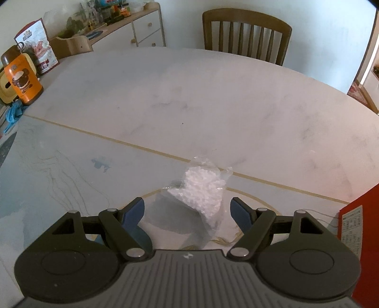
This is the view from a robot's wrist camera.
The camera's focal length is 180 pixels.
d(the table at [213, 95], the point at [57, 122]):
301 mm
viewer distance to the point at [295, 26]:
624 mm
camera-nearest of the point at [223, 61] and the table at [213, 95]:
the table at [213, 95]
